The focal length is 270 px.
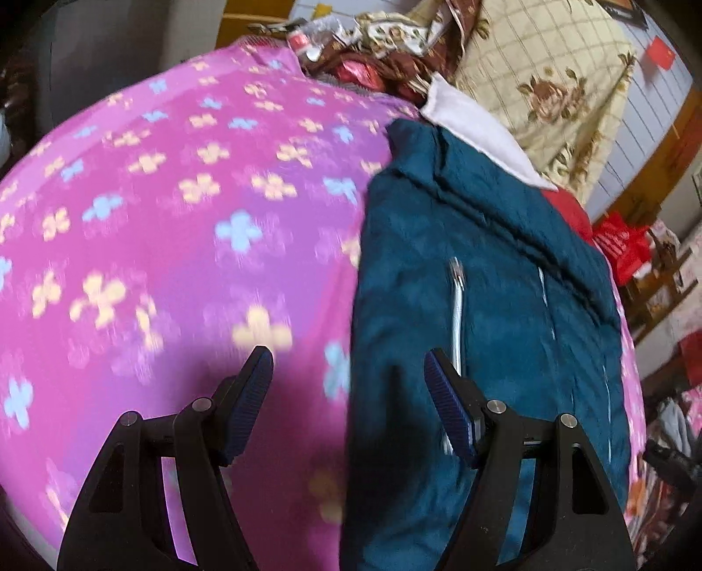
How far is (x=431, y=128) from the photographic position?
34.1 centimetres

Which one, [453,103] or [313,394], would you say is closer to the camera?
[313,394]

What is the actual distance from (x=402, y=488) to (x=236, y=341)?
13.0 cm

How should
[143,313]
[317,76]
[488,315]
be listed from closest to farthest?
[143,313], [488,315], [317,76]

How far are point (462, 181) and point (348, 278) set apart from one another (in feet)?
0.619

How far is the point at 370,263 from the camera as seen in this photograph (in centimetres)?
20.5

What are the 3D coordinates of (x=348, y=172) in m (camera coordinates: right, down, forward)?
(0.001, -0.136, 0.301)

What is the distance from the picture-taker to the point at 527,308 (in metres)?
0.223

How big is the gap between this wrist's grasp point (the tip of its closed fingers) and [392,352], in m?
0.040

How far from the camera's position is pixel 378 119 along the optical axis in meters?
0.471

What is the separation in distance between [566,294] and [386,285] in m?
0.331

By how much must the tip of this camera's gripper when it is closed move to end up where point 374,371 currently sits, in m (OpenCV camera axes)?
(0.016, 0.016, 0.025)

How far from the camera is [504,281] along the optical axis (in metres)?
0.234

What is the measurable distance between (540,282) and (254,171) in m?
0.383

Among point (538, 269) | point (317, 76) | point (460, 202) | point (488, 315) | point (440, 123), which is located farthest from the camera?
point (317, 76)

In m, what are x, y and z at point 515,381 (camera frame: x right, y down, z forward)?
(0.121, 0.068, 0.158)

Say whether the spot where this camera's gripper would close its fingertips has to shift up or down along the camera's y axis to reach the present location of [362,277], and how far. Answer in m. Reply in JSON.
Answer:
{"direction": "up", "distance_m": 0.042}

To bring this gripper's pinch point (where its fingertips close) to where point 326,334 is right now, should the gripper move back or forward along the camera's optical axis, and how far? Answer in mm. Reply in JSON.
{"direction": "forward", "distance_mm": 51}

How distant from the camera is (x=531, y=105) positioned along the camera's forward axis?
0.635 m

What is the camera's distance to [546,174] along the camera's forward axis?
2.524 feet

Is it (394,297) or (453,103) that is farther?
(453,103)

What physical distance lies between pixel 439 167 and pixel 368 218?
0.430 ft

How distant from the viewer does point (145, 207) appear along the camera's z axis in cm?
18.1

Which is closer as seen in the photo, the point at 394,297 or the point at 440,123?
the point at 394,297

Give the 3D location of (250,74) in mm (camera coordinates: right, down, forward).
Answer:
(-202, -446, 410)

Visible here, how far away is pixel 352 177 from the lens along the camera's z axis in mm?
297

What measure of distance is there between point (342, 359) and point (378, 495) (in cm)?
9.2
